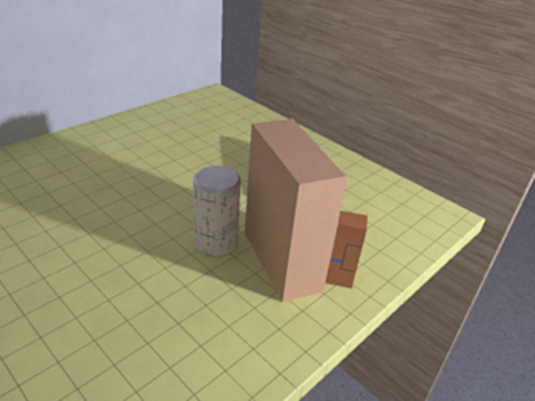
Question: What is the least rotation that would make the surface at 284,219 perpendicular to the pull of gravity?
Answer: Around 90°.

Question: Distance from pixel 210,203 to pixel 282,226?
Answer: Around 10.8 cm.

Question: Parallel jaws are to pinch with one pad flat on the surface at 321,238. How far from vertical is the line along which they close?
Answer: Around 90°.

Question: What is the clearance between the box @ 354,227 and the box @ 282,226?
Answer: Around 1.1 cm.

